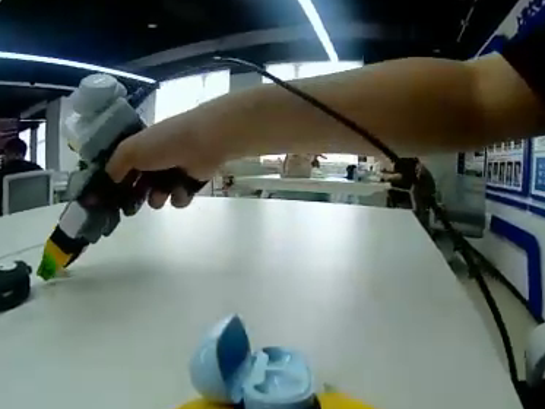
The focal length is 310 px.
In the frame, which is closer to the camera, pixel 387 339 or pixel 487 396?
pixel 487 396

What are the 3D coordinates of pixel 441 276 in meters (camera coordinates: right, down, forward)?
(0.183, 0.073, 0.289)

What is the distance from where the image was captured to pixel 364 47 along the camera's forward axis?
13.614 ft

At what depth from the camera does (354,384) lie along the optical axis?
13.4cm

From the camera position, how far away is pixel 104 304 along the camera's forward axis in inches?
8.39

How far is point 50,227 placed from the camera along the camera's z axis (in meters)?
0.513

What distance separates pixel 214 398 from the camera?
0.279 ft

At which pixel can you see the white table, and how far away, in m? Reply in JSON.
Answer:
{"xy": [284, 273], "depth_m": 0.296}

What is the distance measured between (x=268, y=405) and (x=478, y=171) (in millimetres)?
3955

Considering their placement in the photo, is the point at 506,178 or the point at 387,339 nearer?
the point at 387,339

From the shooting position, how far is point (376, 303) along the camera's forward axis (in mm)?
231

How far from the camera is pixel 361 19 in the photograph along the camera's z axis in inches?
132.06

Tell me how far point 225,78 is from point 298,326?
5.561 meters

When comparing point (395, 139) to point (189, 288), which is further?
point (189, 288)

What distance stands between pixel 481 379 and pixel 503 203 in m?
2.972

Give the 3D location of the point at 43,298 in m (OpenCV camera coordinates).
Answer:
(-0.208, 0.076, 0.211)

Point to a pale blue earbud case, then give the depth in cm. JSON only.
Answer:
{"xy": [272, 393], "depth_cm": 8.3}

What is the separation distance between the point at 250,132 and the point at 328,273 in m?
0.157

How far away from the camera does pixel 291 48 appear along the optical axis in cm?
444.9
